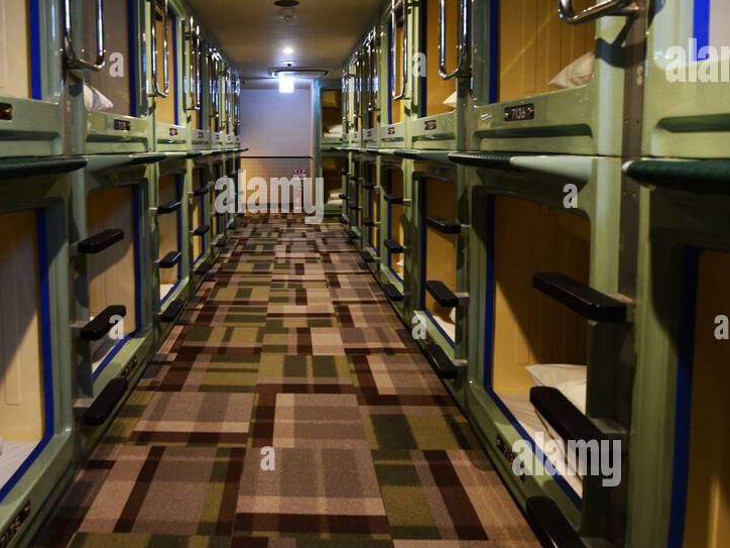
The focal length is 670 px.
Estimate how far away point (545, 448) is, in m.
2.30
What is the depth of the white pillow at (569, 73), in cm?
188.9
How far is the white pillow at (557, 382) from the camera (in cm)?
238.5
